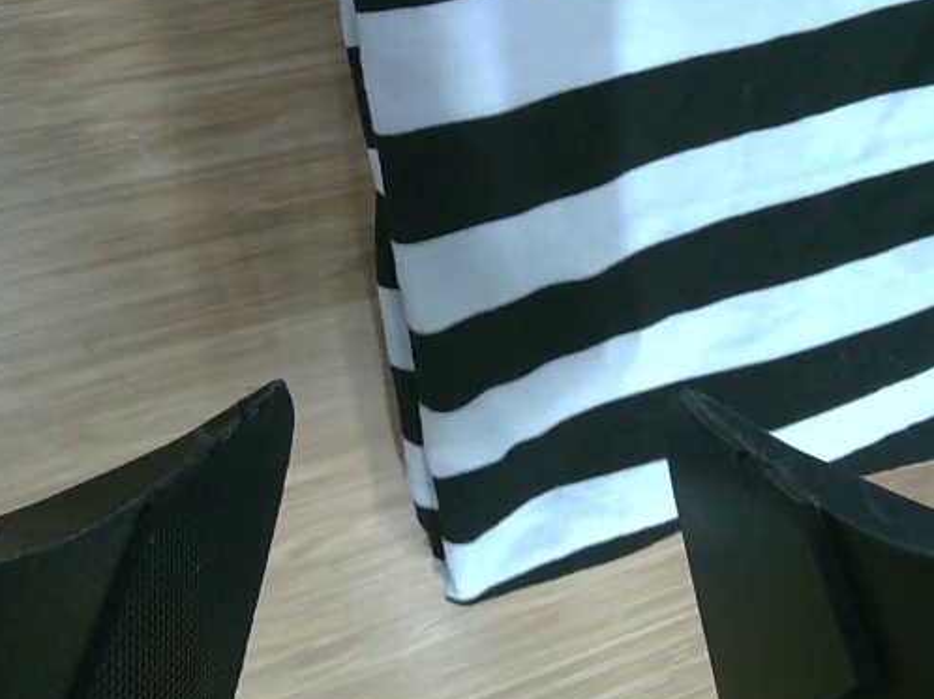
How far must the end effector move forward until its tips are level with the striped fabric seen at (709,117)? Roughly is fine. About 0.04 m.
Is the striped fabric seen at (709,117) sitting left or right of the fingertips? Right.
